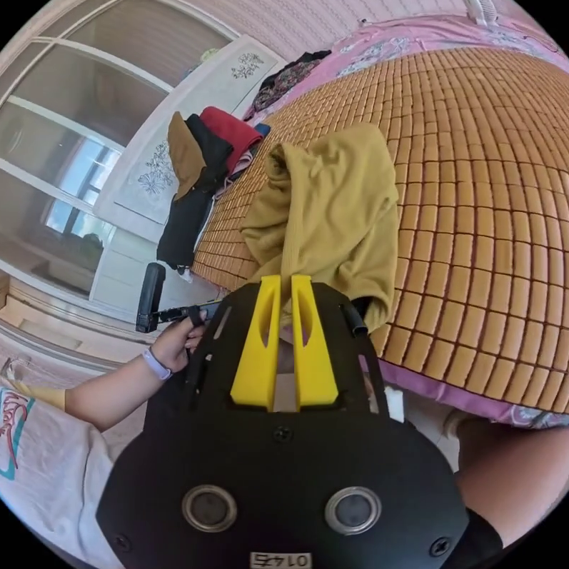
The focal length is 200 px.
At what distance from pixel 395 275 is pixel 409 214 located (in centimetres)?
8.1

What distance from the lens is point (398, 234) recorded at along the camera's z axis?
0.214 metres

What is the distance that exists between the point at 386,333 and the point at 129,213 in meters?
1.218

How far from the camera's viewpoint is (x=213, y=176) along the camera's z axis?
59.7 cm

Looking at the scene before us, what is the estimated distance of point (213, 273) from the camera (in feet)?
1.726

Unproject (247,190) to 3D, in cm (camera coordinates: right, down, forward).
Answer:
(-11.0, -27.6, 54.4)

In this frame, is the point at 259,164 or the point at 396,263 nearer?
the point at 396,263

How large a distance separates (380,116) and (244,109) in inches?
48.72

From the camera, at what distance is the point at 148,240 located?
0.950 metres

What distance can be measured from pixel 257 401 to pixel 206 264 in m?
0.577

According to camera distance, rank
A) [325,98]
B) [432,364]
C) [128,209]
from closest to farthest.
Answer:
1. [432,364]
2. [325,98]
3. [128,209]

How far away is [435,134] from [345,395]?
359 millimetres

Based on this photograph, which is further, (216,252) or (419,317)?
(216,252)

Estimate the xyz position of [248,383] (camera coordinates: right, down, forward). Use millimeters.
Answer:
(-12, 34, 64)

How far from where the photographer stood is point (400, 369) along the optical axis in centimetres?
17.6

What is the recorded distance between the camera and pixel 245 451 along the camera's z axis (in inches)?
1.62

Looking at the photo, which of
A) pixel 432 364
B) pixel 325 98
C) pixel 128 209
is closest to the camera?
pixel 432 364

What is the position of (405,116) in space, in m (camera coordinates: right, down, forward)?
(0.221, -0.297, 0.236)

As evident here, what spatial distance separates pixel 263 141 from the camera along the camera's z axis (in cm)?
63.6

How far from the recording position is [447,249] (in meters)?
0.169

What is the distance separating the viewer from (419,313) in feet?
0.580

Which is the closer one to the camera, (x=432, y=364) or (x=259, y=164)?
(x=432, y=364)
